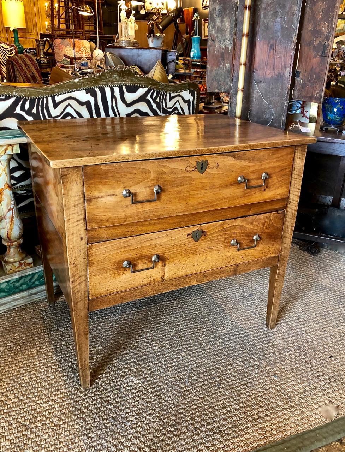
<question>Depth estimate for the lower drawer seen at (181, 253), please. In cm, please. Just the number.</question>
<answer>212.8</answer>
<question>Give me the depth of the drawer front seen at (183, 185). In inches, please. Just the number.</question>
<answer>79.6</answer>
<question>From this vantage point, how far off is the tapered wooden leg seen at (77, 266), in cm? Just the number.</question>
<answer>194.8</answer>
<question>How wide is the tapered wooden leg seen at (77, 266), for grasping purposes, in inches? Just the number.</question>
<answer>2.4</answer>
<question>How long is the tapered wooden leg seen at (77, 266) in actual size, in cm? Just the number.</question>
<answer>74.8</answer>
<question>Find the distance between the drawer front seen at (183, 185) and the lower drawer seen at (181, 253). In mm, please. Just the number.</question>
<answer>268</answer>
